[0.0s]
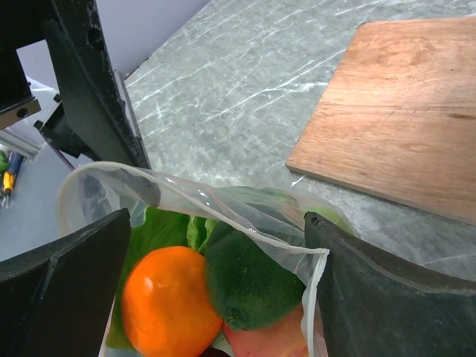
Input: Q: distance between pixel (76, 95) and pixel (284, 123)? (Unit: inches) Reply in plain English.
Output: Close to 12.2 inches.
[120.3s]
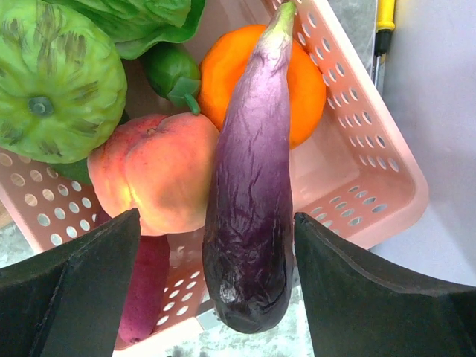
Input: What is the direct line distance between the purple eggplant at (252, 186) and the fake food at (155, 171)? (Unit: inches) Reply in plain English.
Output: Roughly 2.0 inches in a straight line.
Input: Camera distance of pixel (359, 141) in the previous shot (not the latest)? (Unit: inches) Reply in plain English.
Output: 13.6 inches, roughly.
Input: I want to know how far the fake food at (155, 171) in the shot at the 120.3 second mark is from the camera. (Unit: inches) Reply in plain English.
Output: Maybe 6.3 inches.
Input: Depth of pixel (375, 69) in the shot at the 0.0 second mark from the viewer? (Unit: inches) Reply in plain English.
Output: Roughly 14.8 inches from the viewpoint.
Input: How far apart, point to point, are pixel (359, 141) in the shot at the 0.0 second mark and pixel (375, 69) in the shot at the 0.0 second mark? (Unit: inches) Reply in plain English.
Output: It comes to 3.9 inches.
